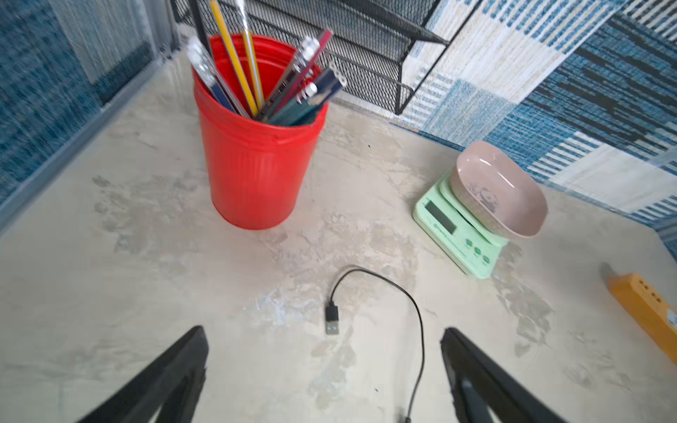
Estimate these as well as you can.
Q: What's the camera depth reading for the spot at 255,366? A rough figure will do. Reply in plain English.
A: 21 cm or so.
Q: How distant is the spot at 468,280 from the spot at 573,58? A rough figure will do. Reply in plain English.
A: They're about 37 cm apart.
Q: Could you estimate how far the spot at 47,58 is from the camera? A rough figure will do. Reply in plain English.
A: Maybe 25 cm.
Q: Let me know the depth of the spot at 468,280. A rough figure will do. Reply in plain English.
A: It's 33 cm away.
Q: Do you think the spot at 573,58 or the spot at 178,238 is closer to the camera? Reply in plain English.
A: The spot at 178,238 is the nearer one.
